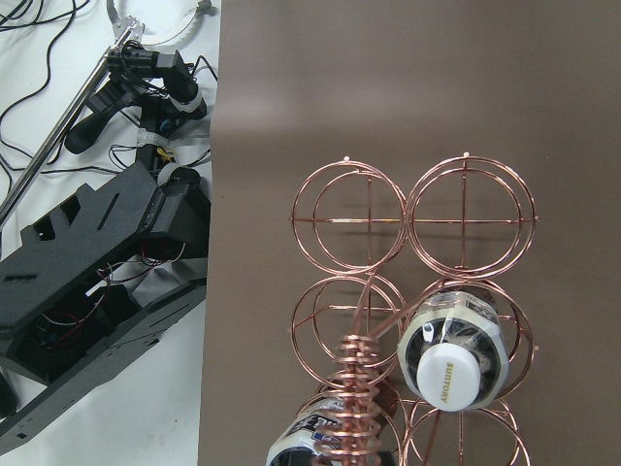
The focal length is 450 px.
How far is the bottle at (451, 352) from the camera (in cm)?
28.1
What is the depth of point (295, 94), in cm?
48.9
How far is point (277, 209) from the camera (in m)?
0.491
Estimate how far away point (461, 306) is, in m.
0.289
